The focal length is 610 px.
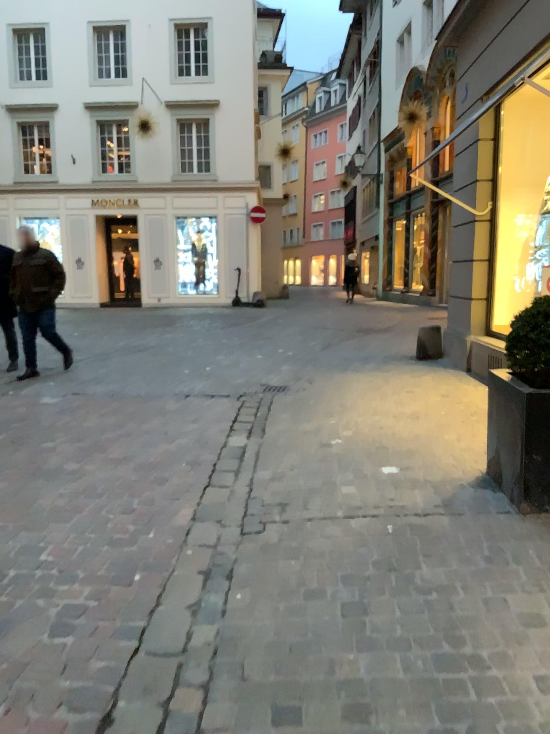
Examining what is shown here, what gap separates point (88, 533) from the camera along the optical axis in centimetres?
283

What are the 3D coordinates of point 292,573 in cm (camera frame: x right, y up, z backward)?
(7, -87, -247)

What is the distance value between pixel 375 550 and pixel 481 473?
1115mm

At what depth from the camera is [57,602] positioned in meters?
2.26

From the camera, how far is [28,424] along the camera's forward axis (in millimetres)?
4668

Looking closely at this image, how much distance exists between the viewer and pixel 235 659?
1961mm

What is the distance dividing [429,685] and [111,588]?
123 cm

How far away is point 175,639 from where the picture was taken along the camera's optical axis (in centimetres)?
207

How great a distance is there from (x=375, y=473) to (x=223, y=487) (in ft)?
2.88

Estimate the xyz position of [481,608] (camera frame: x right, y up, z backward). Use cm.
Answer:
(74, -88, -217)

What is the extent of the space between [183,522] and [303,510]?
598mm

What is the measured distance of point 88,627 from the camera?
2.11 metres

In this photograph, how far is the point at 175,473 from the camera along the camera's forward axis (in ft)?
11.9

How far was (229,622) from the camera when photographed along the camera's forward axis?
2.16m

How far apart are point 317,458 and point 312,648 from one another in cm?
188

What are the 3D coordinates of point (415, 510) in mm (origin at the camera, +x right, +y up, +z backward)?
(692, -740, -2996)

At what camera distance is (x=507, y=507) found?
9.69 ft

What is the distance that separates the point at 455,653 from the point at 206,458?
2.22 metres
